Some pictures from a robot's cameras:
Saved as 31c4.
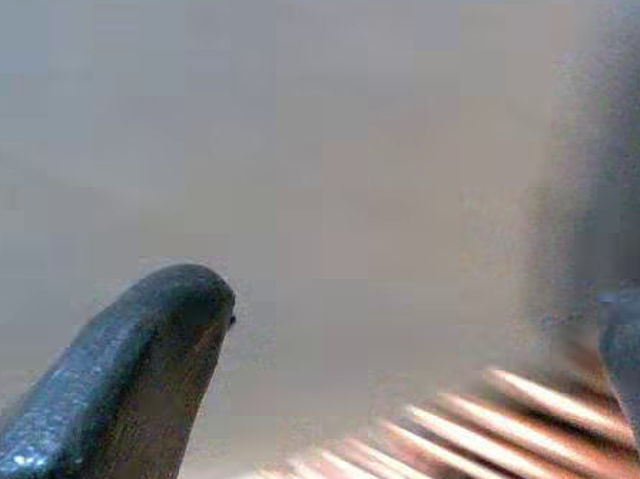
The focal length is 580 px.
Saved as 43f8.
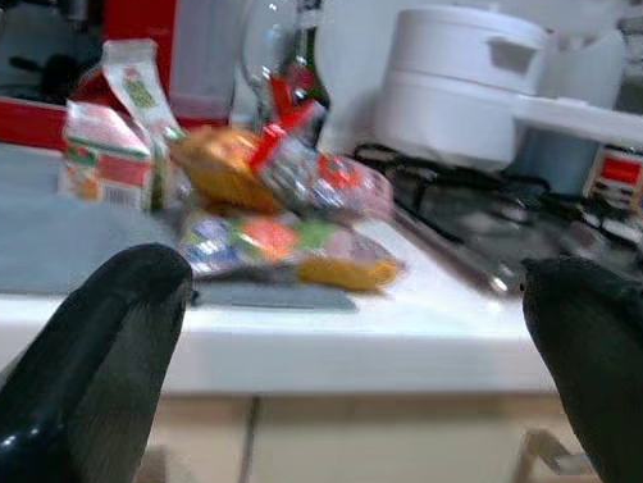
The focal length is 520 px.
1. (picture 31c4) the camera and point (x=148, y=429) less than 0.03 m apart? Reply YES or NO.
NO.
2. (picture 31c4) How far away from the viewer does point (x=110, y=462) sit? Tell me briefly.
Its depth is about 0.063 m.
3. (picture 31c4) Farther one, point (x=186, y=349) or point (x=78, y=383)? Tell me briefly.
I'd go with point (x=186, y=349).
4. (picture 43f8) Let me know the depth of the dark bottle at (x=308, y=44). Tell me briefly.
0.667 m from the camera.
